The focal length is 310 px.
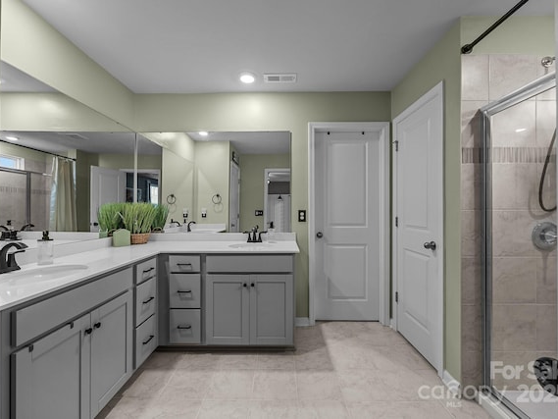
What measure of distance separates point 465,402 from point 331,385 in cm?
83

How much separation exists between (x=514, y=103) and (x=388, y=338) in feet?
7.08

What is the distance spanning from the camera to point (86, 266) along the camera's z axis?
6.17 ft

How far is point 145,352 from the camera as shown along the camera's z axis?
7.53 feet

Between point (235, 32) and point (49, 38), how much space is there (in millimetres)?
1247

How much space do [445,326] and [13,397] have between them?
7.89 ft

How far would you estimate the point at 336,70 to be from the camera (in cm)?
277

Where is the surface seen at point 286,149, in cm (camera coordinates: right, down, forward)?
(8, -63, 328)

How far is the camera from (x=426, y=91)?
98.4 inches

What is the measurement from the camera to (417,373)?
2.33 meters

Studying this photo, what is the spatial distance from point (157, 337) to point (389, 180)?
2598 millimetres

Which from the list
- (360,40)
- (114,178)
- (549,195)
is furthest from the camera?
(114,178)

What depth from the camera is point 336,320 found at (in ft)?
11.0

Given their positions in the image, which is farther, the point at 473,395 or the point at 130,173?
the point at 130,173

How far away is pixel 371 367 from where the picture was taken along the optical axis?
7.88 ft

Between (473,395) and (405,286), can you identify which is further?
(405,286)

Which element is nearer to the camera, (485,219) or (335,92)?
(485,219)

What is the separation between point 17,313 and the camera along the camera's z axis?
1.18 meters

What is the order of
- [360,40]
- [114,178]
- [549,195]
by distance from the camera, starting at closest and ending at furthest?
[549,195]
[360,40]
[114,178]

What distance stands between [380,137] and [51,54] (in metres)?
2.87

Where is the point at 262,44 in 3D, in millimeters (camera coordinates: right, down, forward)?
(-127, -1237, 2356)

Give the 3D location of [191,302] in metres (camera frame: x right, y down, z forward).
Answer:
(-0.73, 0.77, 2.61)

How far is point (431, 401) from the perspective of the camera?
1999mm
